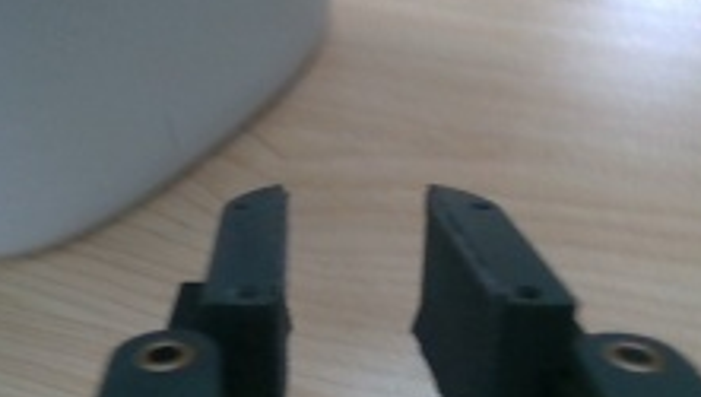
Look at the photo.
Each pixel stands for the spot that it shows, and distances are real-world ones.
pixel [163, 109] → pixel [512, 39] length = 12.8 cm
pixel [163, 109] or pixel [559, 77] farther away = pixel [559, 77]
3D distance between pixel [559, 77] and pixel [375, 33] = 6.8 cm
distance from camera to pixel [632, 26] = 25.2 cm
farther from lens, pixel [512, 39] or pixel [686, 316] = pixel [512, 39]
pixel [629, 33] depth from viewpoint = 24.9 cm
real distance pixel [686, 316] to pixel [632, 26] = 11.8 cm
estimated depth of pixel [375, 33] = 26.0 cm
